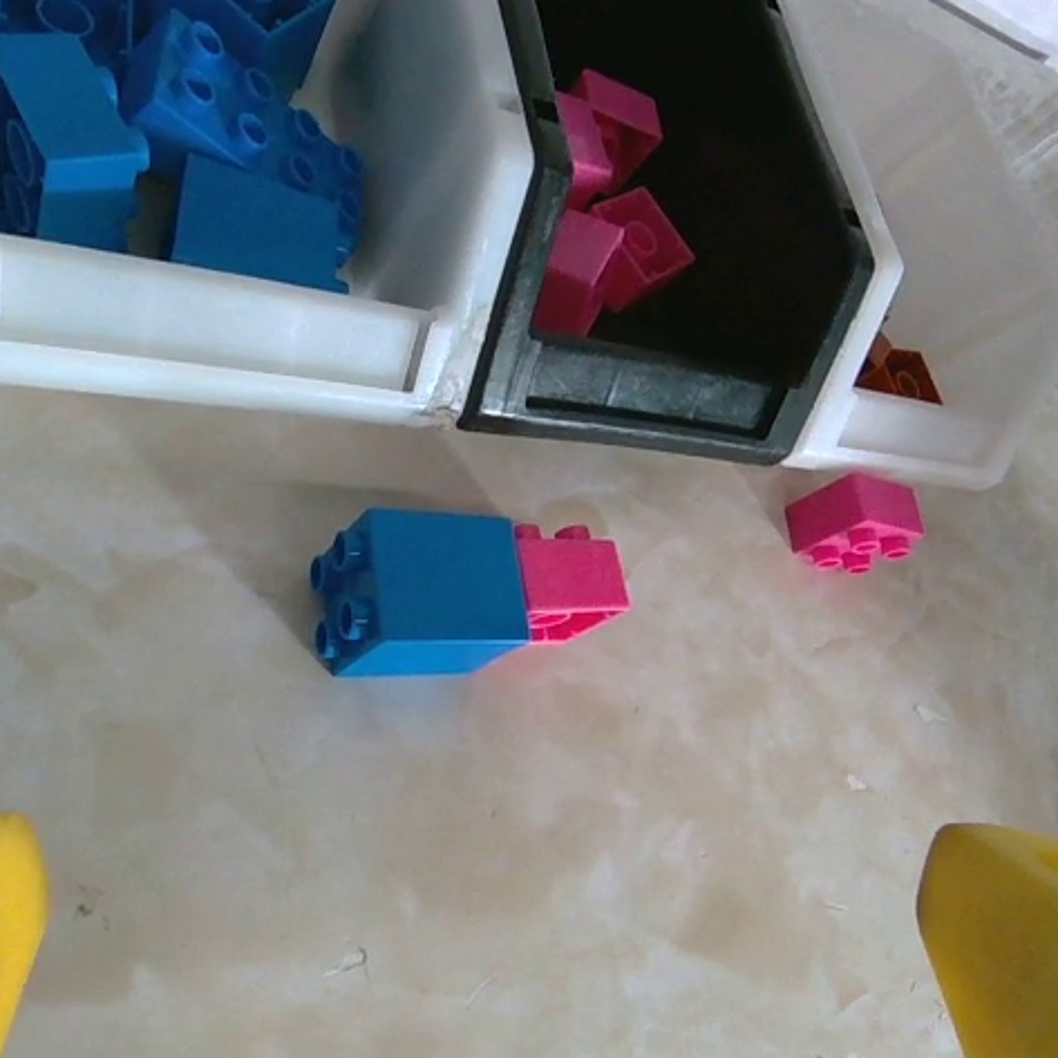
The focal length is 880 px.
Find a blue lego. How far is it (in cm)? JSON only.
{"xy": [417, 587], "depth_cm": 19.7}
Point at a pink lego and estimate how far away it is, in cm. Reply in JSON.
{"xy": [860, 520], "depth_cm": 29.4}
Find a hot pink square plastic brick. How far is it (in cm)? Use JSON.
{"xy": [656, 251], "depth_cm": 30.2}
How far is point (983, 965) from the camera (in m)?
0.084
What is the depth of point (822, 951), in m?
0.254
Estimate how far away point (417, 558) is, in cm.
20.0
